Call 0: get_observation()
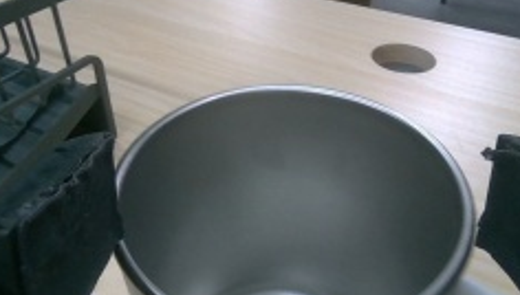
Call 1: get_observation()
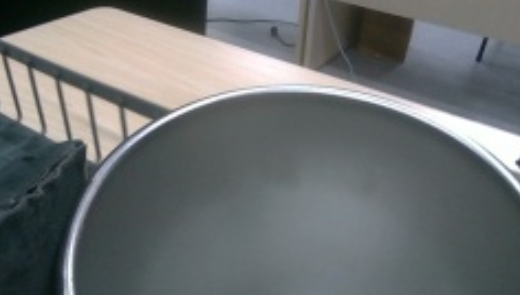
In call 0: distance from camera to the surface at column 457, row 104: 32.9 centimeters
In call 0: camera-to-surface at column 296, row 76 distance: 35.7 centimeters
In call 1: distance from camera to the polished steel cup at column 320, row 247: 11.5 centimeters
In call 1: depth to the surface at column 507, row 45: 221.9 centimeters
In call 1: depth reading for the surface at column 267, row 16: 236.0 centimeters
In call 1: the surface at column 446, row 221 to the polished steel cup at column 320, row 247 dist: 3.1 centimeters
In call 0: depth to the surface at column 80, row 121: 28.8 centimeters
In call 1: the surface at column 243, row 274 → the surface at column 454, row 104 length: 179.6 centimeters
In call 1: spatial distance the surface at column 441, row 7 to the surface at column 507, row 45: 93.6 centimeters
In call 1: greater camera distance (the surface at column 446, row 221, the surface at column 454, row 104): The surface at column 454, row 104
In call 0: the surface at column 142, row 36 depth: 40.5 centimeters
